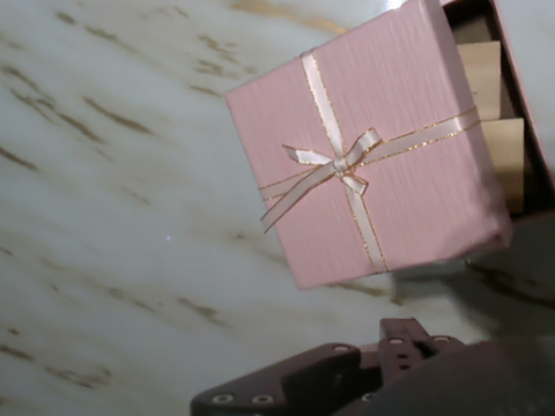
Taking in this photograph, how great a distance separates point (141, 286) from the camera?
0.497 meters

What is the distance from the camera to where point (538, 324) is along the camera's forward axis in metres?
0.397

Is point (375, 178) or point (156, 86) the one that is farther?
point (156, 86)

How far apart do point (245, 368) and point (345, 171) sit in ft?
0.787

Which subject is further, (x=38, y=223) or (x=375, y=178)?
(x=38, y=223)

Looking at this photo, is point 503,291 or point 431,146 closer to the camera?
point 431,146

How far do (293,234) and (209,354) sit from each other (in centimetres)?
18.6

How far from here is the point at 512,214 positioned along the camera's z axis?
330 mm

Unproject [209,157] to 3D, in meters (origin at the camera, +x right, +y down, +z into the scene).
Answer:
(-0.057, -0.043, 0.449)

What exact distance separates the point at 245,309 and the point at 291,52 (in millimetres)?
224

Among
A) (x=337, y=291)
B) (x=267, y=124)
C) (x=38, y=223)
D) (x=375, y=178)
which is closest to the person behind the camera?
(x=375, y=178)

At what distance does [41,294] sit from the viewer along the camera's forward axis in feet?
1.749

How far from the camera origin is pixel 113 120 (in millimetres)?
468

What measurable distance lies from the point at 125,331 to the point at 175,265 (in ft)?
0.295

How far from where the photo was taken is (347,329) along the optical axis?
44.6 cm

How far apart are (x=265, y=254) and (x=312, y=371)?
0.331 m

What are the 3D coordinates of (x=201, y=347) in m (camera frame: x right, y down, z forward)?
(-0.070, 0.129, 0.492)

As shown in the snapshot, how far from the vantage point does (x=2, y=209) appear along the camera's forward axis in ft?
1.722

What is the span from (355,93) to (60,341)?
1.311 ft

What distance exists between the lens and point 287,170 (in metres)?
0.354

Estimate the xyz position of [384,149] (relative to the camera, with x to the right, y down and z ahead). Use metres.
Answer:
(0.065, -0.036, 0.315)

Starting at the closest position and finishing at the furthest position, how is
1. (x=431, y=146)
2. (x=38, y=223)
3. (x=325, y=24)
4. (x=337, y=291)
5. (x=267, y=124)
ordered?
1. (x=431, y=146)
2. (x=267, y=124)
3. (x=325, y=24)
4. (x=337, y=291)
5. (x=38, y=223)

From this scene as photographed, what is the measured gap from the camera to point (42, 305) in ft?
1.757
